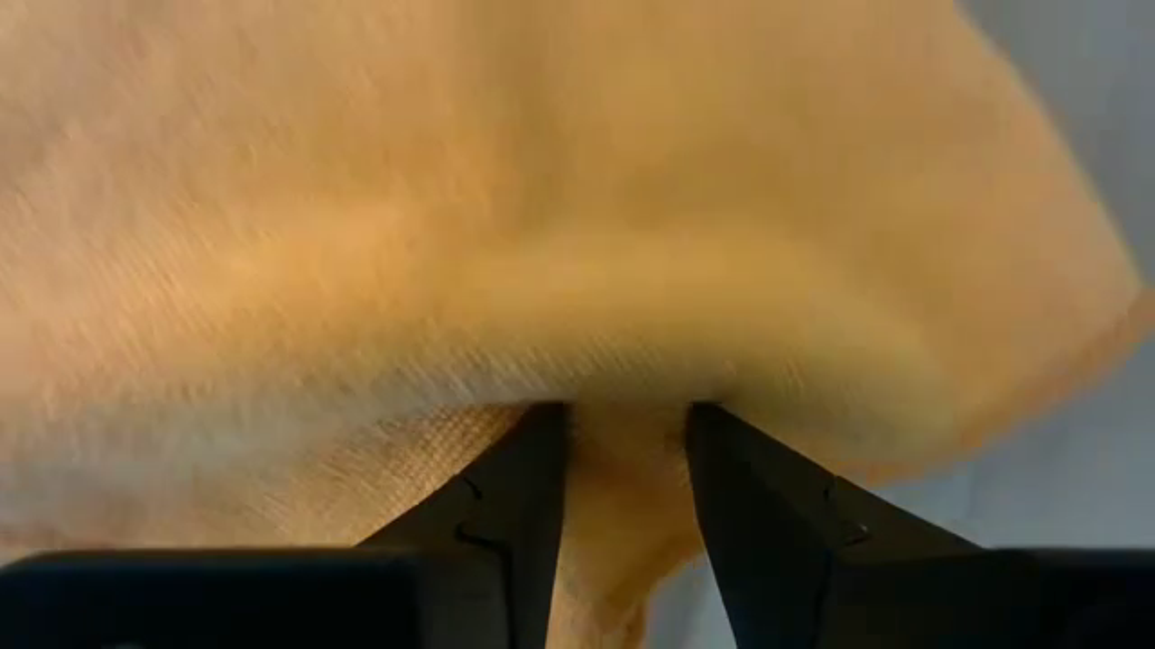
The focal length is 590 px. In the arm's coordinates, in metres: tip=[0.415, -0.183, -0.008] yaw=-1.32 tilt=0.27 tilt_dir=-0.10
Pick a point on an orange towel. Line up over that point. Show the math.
Orange towel: pixel (621, 406)
Spot straight below the gripper: (636, 431)
Error right in the picture ≈ -0.004 m
Error up in the picture ≈ 0.006 m
Picture right, in the arm's axes = (cos(yaw), sin(yaw)) = (cos(-1.32), sin(-1.32)) = (0.248, -0.969)
Picture up, in the arm's axes = (-sin(yaw), cos(yaw)) = (0.969, 0.248)
Move = error right · picture right + error up · picture up = -0.004 · (0.248, -0.969) + 0.006 · (0.969, 0.248) = (0.005, 0.005) m
Target = tip + move = (0.415, -0.183) + (0.005, 0.005) = (0.420, -0.178) m
Distance to move = √(0.005² + 0.005²) = 0.007 m
Lined up before moving (within 0.02 m)? 0.007 < 0.02, so yes
